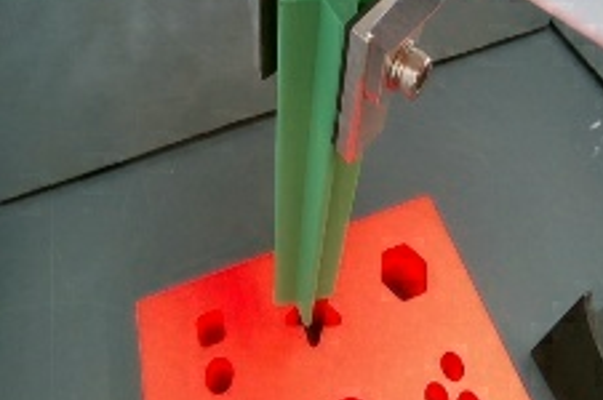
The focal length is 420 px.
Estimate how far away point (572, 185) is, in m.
0.40
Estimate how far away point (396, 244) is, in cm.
31.3
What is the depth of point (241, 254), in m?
0.36
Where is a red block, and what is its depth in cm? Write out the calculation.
Pixel: (414, 364)
Endpoints: (142, 357), (505, 357)
Size in pixels = 505 - 142 = 363 px
True size ≈ 23.7 cm
Depth = focal length * true size / size in pixels = 420 * 23.7 / 363 = 27.4 cm
